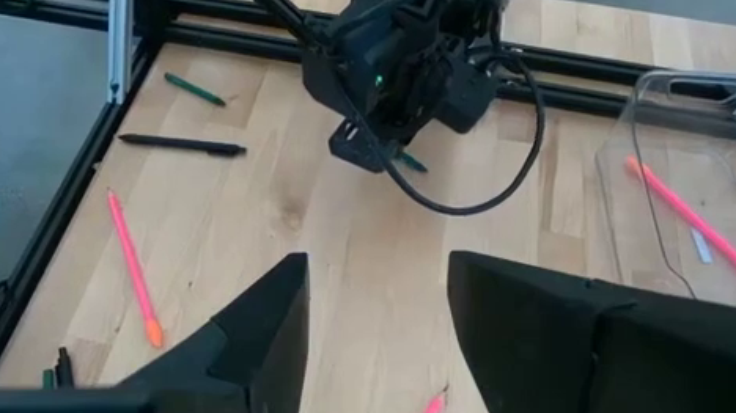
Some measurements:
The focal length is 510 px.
- Can you measure the spot at pixel (521, 396) to the spot at pixel (167, 142) in centimetres? Answer in a sentence.
- The distance separating the spot at pixel (521, 396) and the spot at pixel (167, 142) is roughly 54.3cm.
- Could you estimate how far the spot at pixel (343, 220) is from the camera in centimetres? Tell me briefly.
- The spot at pixel (343, 220) sits 52.7cm from the camera.
- How much farther into the scene does the spot at pixel (172, 179) lie than the spot at pixel (521, 396) in centimetres? Answer in a sentence.
- The additional distance from the camera to the spot at pixel (172, 179), beyond the spot at pixel (521, 396), is 45.5cm.
- Can you estimate how far the spot at pixel (628, 127) is from the spot at pixel (343, 220) in centimetres? Answer in a sentence.
- The distance separating the spot at pixel (343, 220) and the spot at pixel (628, 127) is roughly 35.7cm.
- How far does the camera sit from the spot at pixel (702, 159) in centimetres? Answer in a sentence.
- The z-distance from the camera to the spot at pixel (702, 159) is 59.1cm.
- What depth does the camera see the spot at pixel (639, 263) at in centimetres? Answer in a sentence.
- The distance from the camera to the spot at pixel (639, 263) is 52.6cm.
- camera to the spot at pixel (167, 142) distance pls
In centimetres, please. Answer in a sentence.
- The distance from the camera to the spot at pixel (167, 142) is 55.1cm.
